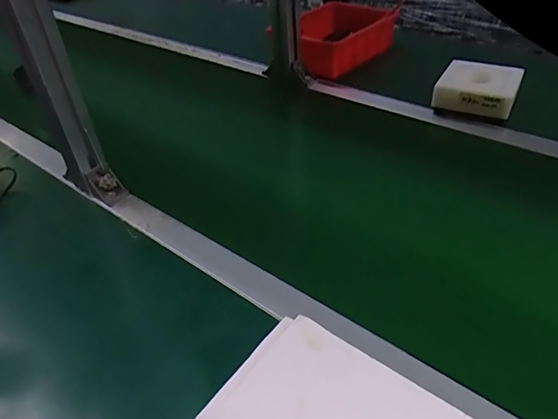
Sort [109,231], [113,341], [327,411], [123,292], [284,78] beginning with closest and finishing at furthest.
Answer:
[327,411] < [113,341] < [123,292] < [109,231] < [284,78]

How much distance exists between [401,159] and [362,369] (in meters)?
0.61

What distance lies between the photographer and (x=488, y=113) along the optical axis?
2.342 ft

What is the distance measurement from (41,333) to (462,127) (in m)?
0.68

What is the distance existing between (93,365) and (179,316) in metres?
0.09

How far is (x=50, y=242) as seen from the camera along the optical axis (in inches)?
22.38

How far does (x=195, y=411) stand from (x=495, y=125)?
24.97 inches

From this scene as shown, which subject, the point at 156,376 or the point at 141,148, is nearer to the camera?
the point at 156,376

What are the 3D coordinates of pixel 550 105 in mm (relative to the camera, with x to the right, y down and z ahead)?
(1145, -441, 1933)

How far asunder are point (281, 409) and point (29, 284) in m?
0.32

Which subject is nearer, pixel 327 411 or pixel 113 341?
pixel 327 411

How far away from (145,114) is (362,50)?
44.3 cm

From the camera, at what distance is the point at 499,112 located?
70.5cm

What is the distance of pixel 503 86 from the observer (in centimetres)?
73.7

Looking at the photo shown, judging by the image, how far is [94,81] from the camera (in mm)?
592

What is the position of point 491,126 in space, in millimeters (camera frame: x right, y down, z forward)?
(348, -135, 747)

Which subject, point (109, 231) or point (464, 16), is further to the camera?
point (464, 16)

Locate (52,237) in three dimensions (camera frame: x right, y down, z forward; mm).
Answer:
(-285, 35, 577)

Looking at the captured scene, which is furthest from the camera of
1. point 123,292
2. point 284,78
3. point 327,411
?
point 284,78

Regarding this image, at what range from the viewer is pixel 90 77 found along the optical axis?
1.907 feet

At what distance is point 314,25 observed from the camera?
1012mm

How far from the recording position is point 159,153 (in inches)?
33.47

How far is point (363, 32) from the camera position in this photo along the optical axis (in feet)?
2.91
